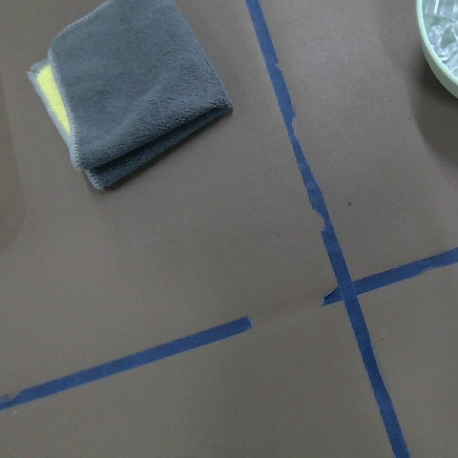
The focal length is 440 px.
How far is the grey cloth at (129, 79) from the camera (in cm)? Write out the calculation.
Actual span ≈ 12.8 cm
Edge pixels: (56, 126), (196, 38)
Span in the image = √((196 - 56)² + (126 - 38)²) = 165 px
Distance from the camera = focal length × actual span / span in the image = 440 × 12.8 / 165 = 34.1 cm
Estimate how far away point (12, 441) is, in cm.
32.7
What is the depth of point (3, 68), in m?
0.365
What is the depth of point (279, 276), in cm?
31.4
